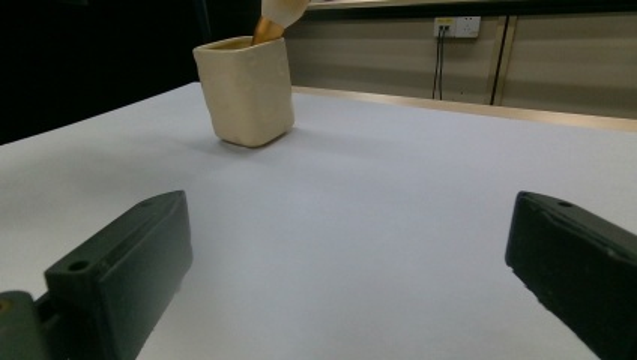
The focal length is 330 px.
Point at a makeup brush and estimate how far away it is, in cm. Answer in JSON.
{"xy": [277, 18], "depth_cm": 33.4}
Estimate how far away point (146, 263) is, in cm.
6.9
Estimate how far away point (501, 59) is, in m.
1.28
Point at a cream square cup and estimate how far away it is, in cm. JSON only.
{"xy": [244, 71], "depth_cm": 32.3}
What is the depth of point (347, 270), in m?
0.21
